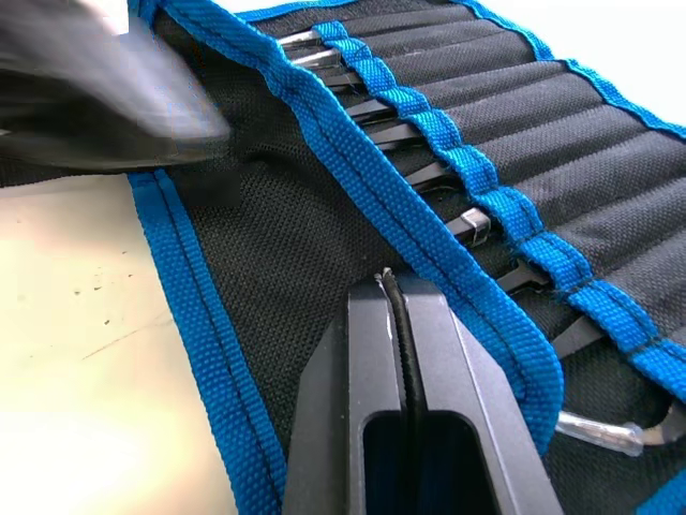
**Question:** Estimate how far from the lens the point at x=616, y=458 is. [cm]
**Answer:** 8.2 cm.

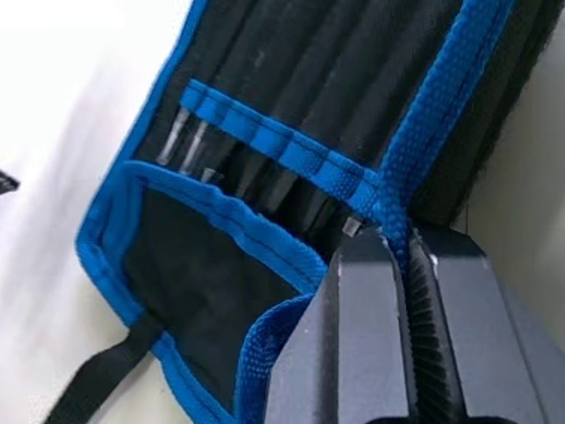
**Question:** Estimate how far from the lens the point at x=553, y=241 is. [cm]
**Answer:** 12.3 cm.

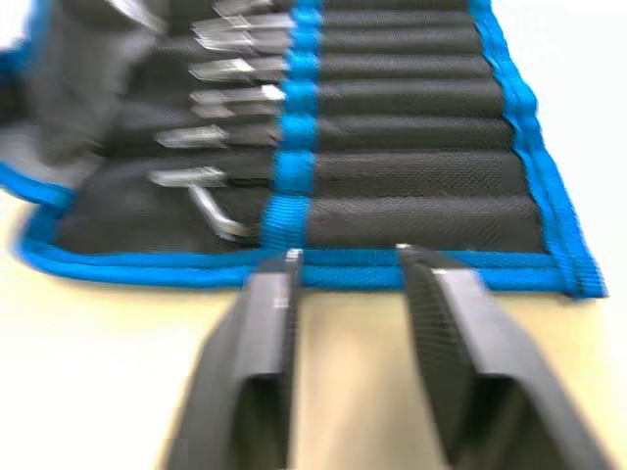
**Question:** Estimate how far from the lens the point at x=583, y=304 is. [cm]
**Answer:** 10.4 cm.

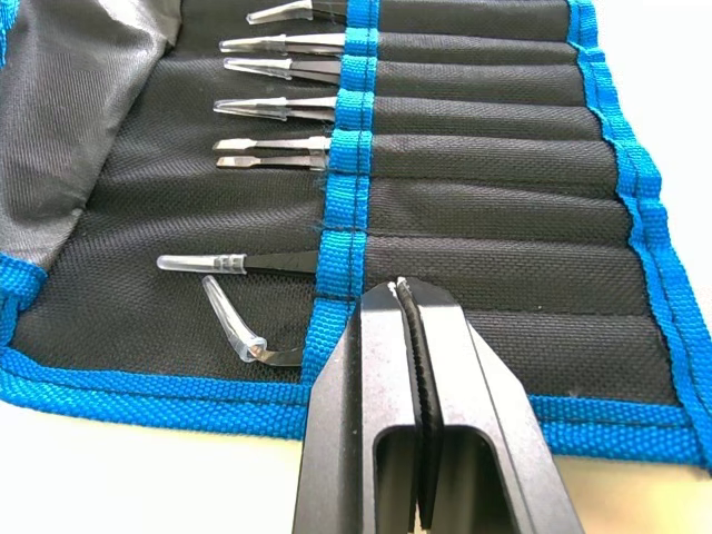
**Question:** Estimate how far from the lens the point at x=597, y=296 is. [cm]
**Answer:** 10.5 cm.

